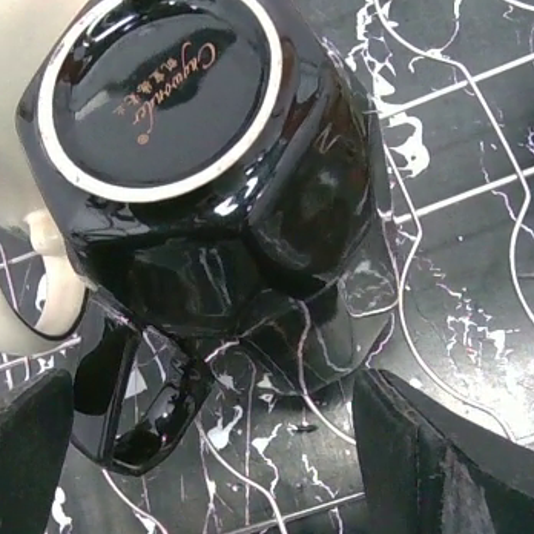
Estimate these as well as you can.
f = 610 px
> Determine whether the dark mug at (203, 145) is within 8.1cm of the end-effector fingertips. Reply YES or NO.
YES
